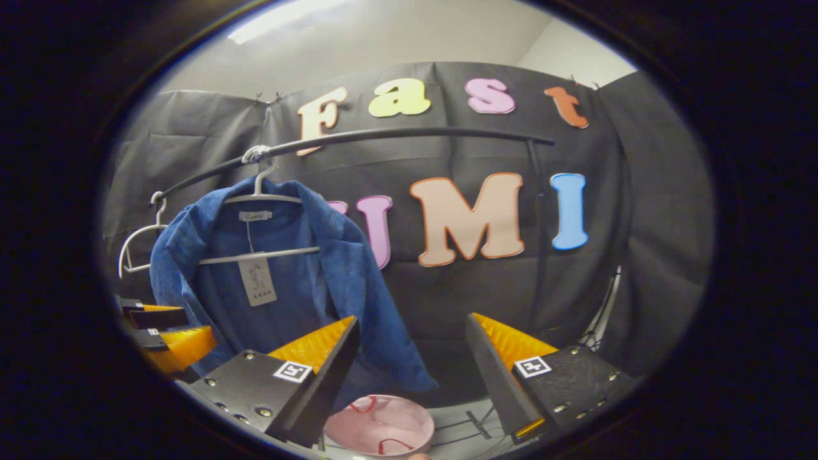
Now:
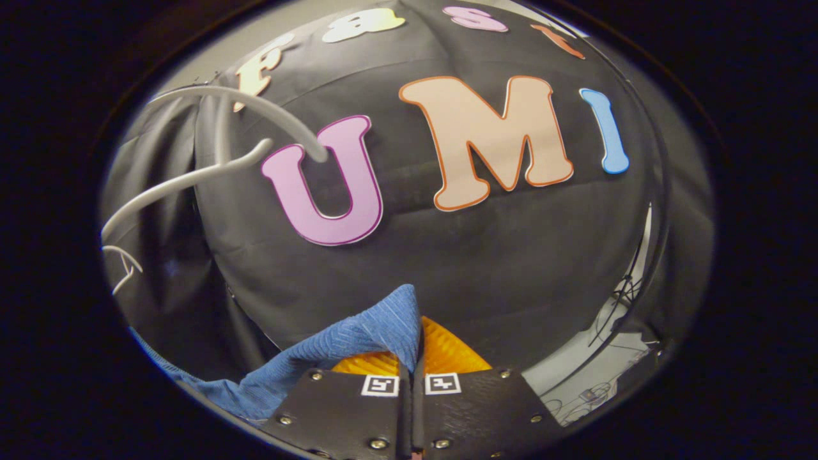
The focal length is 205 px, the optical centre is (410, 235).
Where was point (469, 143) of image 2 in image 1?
[446, 227]
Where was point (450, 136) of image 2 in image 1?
[435, 222]
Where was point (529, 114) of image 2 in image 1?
[494, 207]
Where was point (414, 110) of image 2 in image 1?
[418, 201]
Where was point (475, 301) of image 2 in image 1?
[436, 326]
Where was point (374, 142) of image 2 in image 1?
[392, 213]
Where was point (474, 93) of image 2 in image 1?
[457, 192]
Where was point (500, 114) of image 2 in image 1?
[471, 208]
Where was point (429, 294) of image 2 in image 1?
[405, 315]
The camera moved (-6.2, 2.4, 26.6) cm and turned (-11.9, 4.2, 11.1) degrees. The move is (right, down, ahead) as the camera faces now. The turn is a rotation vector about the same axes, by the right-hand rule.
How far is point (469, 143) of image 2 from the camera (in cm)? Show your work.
Same point in image 1: (446, 227)
Lens distortion: too large to triangulate
Estimated depth: about 33.2 cm
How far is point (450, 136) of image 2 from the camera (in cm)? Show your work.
Same point in image 1: (435, 222)
Lens distortion: too large to triangulate
Estimated depth: about 32.9 cm
